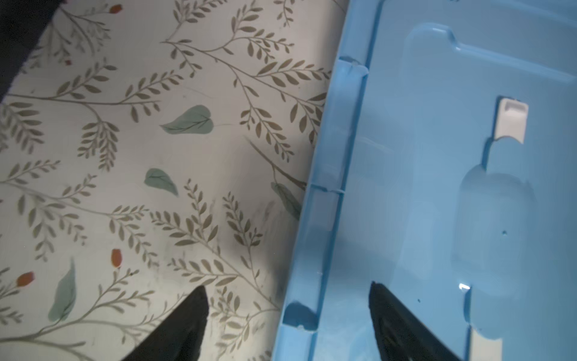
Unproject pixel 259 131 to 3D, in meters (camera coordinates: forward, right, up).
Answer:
(0.132, -0.019, 0.029)

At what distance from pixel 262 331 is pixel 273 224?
59mm

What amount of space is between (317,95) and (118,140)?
13.0 cm

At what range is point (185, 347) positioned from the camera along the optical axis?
79 mm

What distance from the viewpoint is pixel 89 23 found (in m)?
0.133

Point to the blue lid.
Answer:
(422,187)

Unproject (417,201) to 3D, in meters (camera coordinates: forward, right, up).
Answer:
(0.127, 0.081, -0.012)

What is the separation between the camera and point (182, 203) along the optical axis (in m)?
0.125

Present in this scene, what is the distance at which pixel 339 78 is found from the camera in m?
0.131

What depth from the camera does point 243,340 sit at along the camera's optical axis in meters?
0.119

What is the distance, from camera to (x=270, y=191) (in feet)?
0.421

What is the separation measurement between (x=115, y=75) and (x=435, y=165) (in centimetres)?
21.3

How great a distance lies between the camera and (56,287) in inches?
4.59

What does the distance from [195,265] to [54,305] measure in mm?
81

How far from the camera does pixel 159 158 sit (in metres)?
0.127

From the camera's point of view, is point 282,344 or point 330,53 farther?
point 330,53
